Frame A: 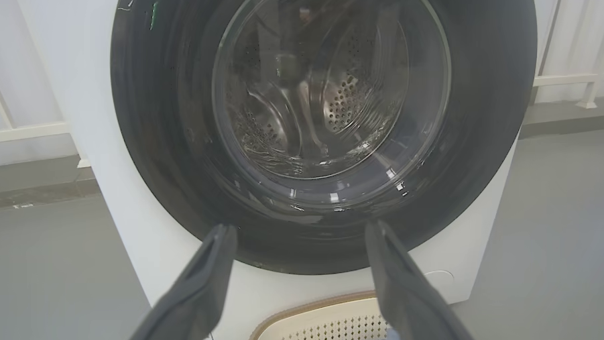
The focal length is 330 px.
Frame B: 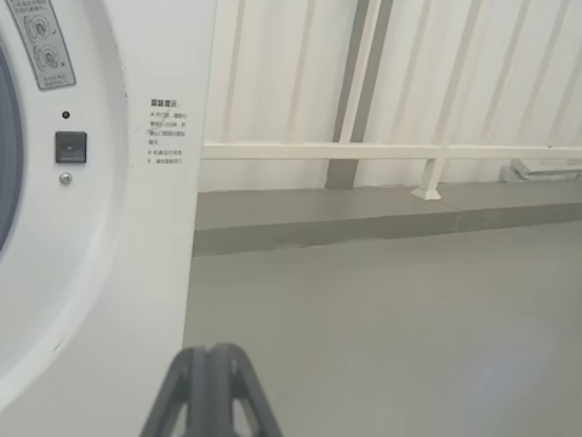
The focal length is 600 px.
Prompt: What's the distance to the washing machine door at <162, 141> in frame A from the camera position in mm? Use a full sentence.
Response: The washing machine door at <162, 141> in frame A is at a depth of 370 millimetres.

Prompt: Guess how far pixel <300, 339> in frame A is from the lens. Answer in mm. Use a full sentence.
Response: From where the picture was taken, pixel <300, 339> in frame A is about 551 millimetres away.

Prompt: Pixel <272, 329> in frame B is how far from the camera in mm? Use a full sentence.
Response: Pixel <272, 329> in frame B appears at a camera distance of 1129 millimetres.

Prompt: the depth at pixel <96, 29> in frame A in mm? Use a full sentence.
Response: The depth at pixel <96, 29> in frame A is 333 millimetres.

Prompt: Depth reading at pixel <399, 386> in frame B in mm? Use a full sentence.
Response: The z-distance from the camera to pixel <399, 386> in frame B is 1021 millimetres.

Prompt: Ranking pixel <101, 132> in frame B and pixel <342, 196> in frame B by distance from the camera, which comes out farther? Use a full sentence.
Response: Of pixel <101, 132> in frame B and pixel <342, 196> in frame B, the more distant from the viewpoint is pixel <342, 196> in frame B.

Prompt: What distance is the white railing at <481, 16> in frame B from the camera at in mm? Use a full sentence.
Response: The white railing at <481, 16> in frame B is at a depth of 1521 millimetres.

